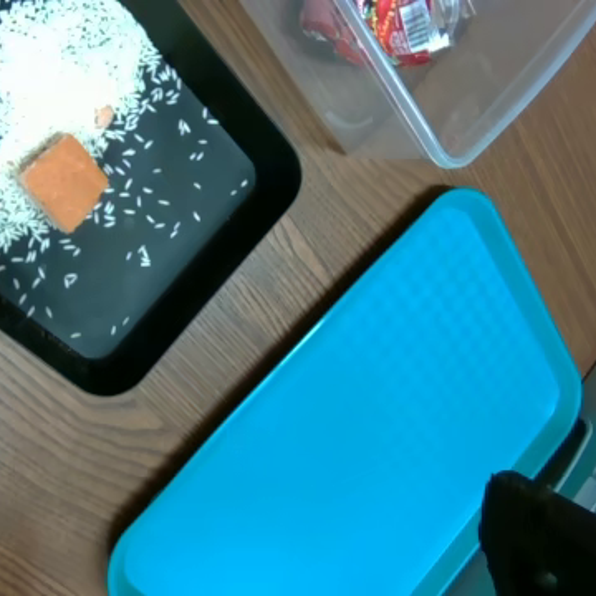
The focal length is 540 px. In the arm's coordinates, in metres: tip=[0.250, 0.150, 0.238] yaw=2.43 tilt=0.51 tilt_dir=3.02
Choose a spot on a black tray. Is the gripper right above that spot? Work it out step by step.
Black tray: at (121, 313)
Where the gripper would land: (50, 287)
Offset right in the picture ≈ 0.042 m
Offset up in the picture ≈ -0.019 m
Picture right, in the arm's axes = (cos(yaw), sin(yaw)) = (cos(2.43), sin(2.43)) = (-0.757, 0.653)
Picture up, in the arm's axes = (-sin(yaw), cos(yaw)) = (-0.653, -0.757)
Move = offset right * picture right + offset up * picture up = 0.042 * (-0.757, 0.653) + (-0.019) * (-0.653, -0.757) = (-0.019, 0.042) m
Goal = tip + move = (0.250, 0.150) + (-0.019, 0.042) = (0.231, 0.192) m
Length of the move = sqrt((-0.019)^2 + 0.042^2) = 0.046 m
Lined up (within 0.02 m)? 0.046 >= 0.02, so no
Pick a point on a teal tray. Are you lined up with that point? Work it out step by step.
Teal tray: at (419, 398)
Where the gripper would land: (50, 287)
Offset right in the picture ≈ 0.292 m
Offset up in the picture ≈ -0.111 m
Picture right, in the arm's axes = (cos(yaw), sin(yaw)) = (cos(2.43), sin(2.43)) = (-0.757, 0.653)
Picture up, in the arm's axes = (-sin(yaw), cos(yaw)) = (-0.653, -0.757)
Move = offset right * picture right + offset up * picture up = 0.292 * (-0.757, 0.653) + (-0.111) * (-0.653, -0.757) = (-0.149, 0.275) m
Goal = tip + move = (0.250, 0.150) + (-0.149, 0.275) = (0.101, 0.425) m
Length of the move = sqrt((-0.149)^2 + 0.275^2) = 0.313 m
Lined up (within 0.02 m)? 0.313 >= 0.02, so no
